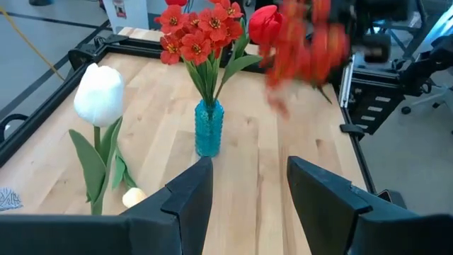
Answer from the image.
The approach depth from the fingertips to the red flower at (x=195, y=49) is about 17 cm.
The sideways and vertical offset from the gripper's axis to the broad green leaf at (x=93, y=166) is 12 cm left and 4 cm down.
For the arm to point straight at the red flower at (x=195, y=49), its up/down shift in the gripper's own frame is 5 cm up.
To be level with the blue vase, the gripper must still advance 31 cm.
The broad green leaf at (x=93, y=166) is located 14 cm from the end effector's fingertips.
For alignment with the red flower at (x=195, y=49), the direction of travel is left.
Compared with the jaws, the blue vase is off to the left.
